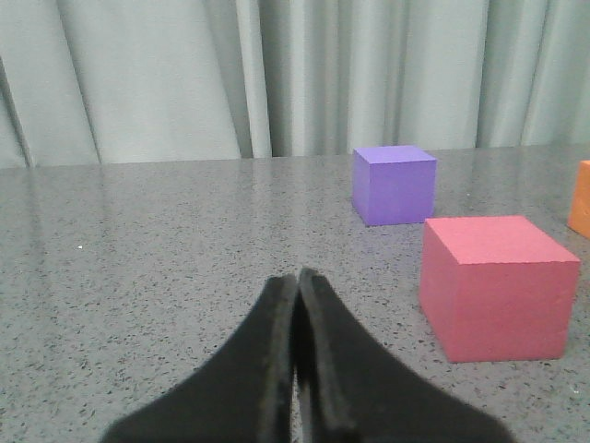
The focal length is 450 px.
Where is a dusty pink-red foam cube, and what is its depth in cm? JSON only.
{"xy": [495, 287], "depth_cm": 22.5}
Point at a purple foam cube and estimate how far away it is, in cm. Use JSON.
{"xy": [394, 183], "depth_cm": 40.0}
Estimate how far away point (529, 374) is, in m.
0.231
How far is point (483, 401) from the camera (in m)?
0.215
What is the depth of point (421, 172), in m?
0.399
